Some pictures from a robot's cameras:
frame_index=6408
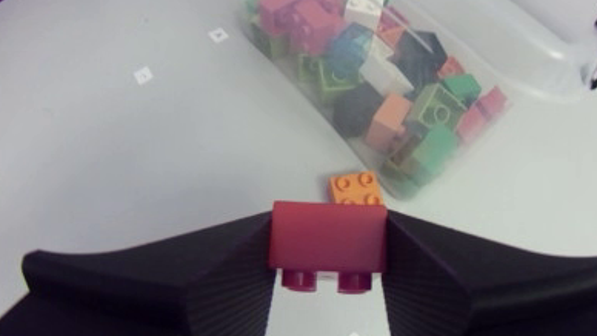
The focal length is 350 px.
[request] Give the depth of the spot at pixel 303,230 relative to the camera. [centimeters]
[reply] 9.3
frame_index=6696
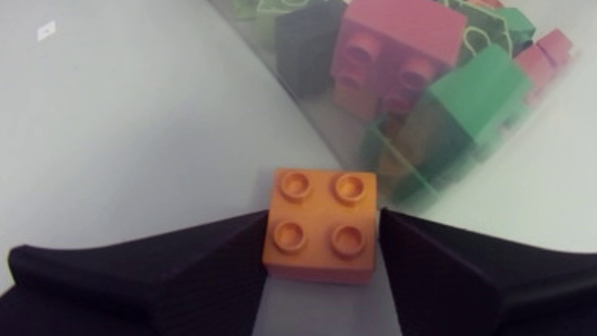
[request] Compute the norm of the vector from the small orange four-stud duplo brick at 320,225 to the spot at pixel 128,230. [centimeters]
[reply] 7.1
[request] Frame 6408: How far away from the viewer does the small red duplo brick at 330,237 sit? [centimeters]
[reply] 9.2
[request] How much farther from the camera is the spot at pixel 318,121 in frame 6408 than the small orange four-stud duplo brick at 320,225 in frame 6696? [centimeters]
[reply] 15.9
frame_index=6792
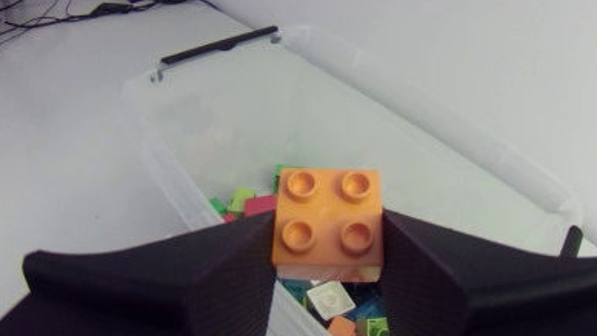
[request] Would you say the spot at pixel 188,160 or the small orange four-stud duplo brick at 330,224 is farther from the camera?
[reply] spot at pixel 188,160
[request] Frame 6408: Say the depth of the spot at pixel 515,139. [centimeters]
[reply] 27.4
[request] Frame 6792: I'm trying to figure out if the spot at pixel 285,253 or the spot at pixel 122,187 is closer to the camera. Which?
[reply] spot at pixel 285,253
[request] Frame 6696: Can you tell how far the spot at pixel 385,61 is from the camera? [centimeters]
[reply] 7.5
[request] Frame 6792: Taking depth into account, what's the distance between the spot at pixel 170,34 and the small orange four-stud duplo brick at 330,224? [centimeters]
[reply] 66.6
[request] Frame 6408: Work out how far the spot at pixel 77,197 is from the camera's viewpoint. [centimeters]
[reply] 23.7
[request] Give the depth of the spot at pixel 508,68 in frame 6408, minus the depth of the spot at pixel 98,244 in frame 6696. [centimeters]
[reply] -2.8
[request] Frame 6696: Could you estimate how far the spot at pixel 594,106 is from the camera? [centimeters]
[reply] 15.3
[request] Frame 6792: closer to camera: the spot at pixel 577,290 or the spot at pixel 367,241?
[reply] spot at pixel 577,290
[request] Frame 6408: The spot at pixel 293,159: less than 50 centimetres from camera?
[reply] Yes.
